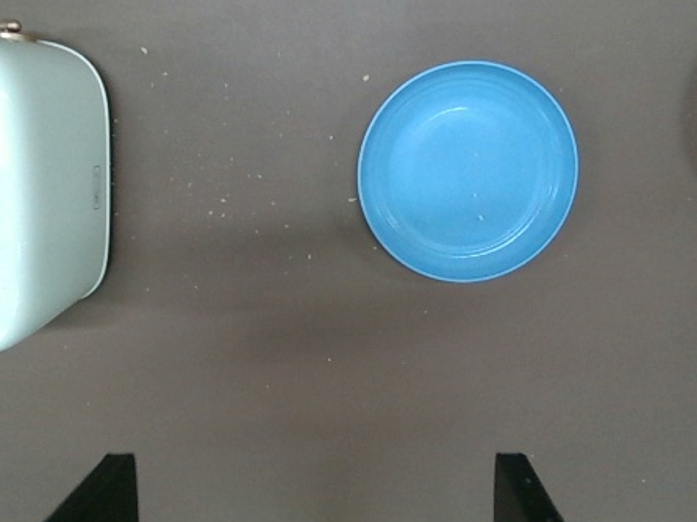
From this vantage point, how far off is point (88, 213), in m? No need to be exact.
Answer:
0.50m
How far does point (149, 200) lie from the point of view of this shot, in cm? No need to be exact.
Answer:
56cm
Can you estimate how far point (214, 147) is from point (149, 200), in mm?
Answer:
80mm
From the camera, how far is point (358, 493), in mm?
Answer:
651mm
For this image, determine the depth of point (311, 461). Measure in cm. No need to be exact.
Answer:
64cm
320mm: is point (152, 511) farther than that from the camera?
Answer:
yes
